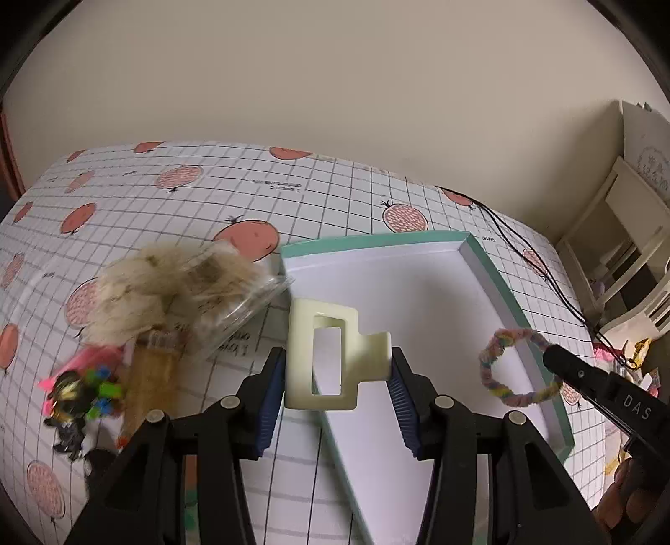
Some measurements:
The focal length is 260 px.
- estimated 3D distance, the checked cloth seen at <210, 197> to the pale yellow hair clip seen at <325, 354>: 23 centimetres.
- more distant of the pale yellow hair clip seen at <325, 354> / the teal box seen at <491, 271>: The teal box.
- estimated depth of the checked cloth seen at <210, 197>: 28 centimetres.
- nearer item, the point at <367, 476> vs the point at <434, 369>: The point at <367, 476>.
